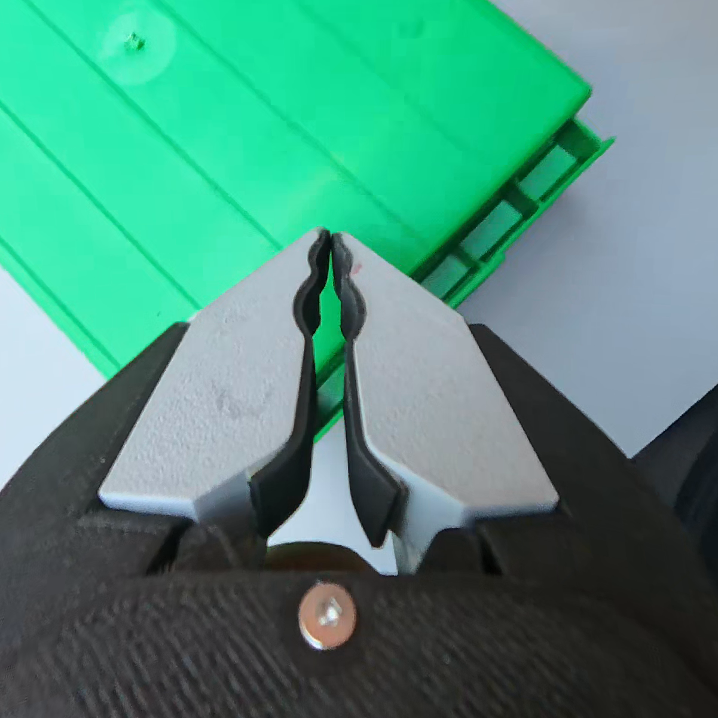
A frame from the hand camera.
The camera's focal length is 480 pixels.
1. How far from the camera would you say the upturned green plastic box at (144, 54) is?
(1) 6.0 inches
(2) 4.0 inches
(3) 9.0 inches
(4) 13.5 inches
(1)
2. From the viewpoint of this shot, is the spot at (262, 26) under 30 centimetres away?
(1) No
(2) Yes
(2)
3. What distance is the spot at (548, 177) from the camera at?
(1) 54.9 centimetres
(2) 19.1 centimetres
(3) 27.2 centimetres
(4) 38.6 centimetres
(2)
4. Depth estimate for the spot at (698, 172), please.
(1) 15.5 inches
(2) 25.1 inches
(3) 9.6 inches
(3)
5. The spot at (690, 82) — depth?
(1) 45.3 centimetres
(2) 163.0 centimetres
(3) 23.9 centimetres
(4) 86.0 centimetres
(3)
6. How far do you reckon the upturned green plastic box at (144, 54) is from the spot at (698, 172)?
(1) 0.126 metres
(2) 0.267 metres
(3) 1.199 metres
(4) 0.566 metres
(2)
